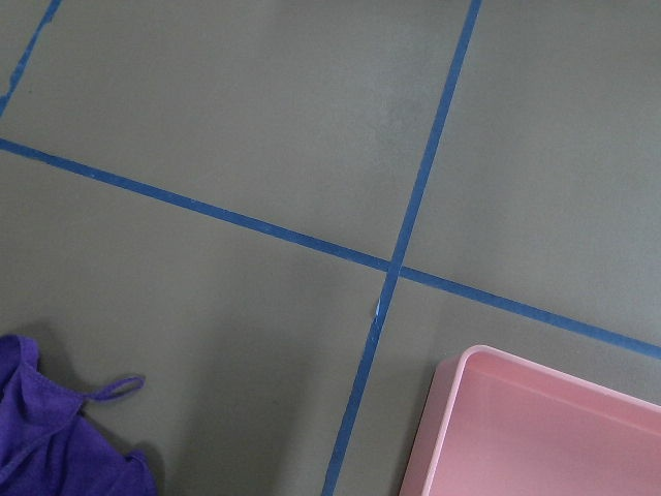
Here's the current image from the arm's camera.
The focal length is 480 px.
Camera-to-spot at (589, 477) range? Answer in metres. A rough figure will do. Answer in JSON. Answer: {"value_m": 0.38}
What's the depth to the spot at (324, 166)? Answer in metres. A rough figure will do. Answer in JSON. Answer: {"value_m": 0.44}
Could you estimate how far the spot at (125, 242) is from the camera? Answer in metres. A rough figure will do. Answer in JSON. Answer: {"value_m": 0.43}
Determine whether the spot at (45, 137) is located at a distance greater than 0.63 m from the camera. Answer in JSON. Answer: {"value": false}
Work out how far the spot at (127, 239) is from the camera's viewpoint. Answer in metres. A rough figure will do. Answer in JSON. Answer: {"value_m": 0.43}
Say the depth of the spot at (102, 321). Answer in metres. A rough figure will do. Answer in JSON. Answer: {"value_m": 0.41}
